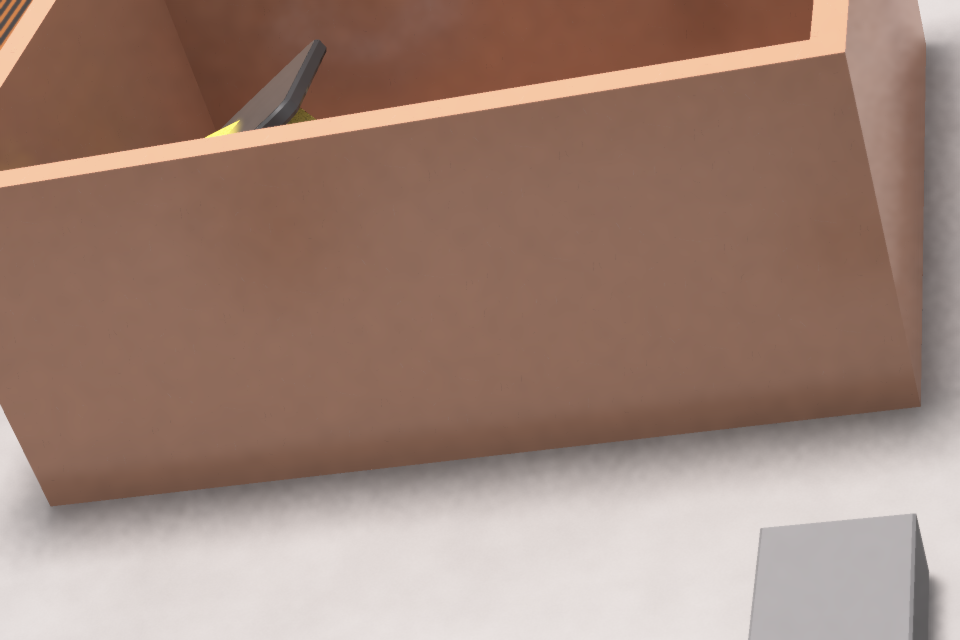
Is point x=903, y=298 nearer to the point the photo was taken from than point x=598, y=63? Yes
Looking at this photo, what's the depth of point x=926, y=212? It's roughly 1060 mm from the lens.
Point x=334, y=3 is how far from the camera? Approximately 1210 mm.
